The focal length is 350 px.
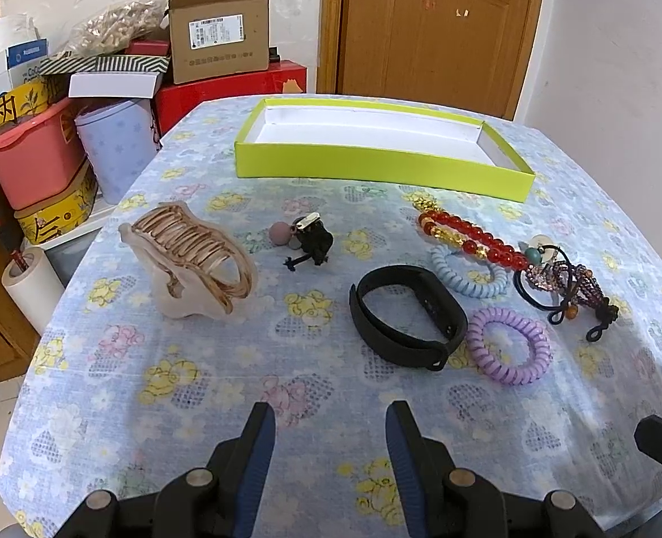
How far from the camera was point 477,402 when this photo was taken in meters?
0.152

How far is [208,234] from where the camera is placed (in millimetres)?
167

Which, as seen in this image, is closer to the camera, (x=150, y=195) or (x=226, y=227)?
(x=226, y=227)

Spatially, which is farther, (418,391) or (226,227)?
(226,227)

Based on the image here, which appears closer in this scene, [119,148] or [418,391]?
[418,391]

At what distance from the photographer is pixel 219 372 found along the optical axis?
157 millimetres

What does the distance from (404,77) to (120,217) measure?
1.101 meters

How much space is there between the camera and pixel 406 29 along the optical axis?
0.929 metres

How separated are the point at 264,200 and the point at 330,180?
62 mm

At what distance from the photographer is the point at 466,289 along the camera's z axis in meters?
0.201

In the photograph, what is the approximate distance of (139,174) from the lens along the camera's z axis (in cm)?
73.3

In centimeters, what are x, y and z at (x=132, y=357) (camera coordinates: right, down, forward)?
(-10.5, 4.4, 15.9)

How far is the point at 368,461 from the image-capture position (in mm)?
129

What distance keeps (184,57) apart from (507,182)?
78.2cm

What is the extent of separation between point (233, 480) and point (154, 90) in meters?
0.822

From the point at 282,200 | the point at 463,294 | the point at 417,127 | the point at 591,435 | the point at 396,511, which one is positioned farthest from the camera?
the point at 417,127

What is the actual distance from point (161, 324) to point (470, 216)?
24.4 centimetres

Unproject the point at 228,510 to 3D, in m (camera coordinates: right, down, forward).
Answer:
(-0.023, 0.053, 0.061)

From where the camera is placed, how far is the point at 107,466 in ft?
0.374

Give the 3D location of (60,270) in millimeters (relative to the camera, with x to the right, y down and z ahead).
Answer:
(-728, -25, 737)

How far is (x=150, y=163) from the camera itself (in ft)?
1.066

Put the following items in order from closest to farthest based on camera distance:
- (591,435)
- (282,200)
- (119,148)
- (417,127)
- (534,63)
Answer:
(591,435), (282,200), (417,127), (119,148), (534,63)
